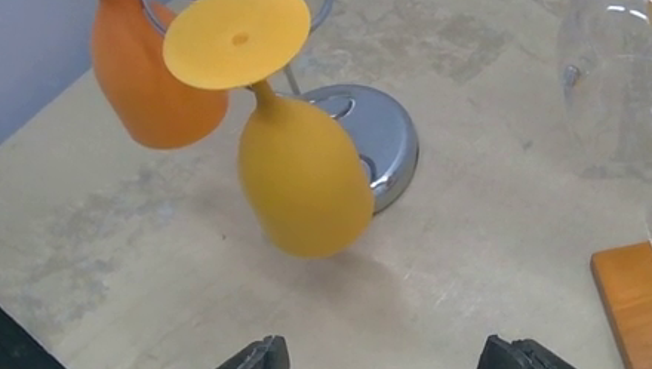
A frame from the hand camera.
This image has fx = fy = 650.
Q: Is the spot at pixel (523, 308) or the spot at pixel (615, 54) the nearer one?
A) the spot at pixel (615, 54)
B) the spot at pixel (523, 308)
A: A) the spot at pixel (615, 54)
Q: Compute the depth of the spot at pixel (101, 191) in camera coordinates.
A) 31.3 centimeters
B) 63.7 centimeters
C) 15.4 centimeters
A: B) 63.7 centimeters
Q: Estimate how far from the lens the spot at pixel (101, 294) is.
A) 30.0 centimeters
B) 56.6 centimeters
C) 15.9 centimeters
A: B) 56.6 centimeters
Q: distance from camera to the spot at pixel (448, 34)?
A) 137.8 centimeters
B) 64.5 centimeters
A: B) 64.5 centimeters
